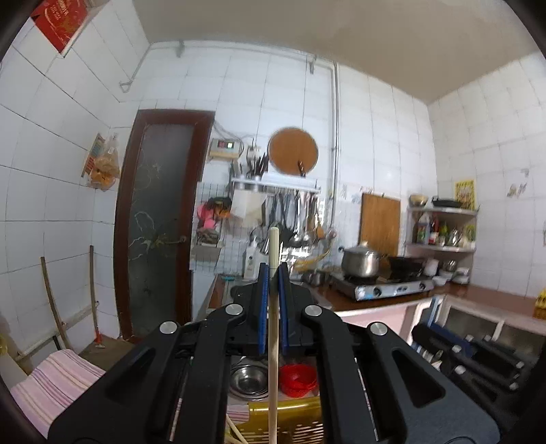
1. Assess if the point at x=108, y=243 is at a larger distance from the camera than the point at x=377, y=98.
no
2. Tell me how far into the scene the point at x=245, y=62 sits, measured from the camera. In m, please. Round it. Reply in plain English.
About 1.4 m from the camera.
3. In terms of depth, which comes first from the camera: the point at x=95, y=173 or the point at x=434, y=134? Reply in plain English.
Going with the point at x=95, y=173.
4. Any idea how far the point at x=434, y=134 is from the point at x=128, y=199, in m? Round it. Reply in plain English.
Straight line: 3.1 m.
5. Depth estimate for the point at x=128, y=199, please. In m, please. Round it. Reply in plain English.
Somewhere near 1.3 m.
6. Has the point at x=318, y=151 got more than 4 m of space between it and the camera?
no
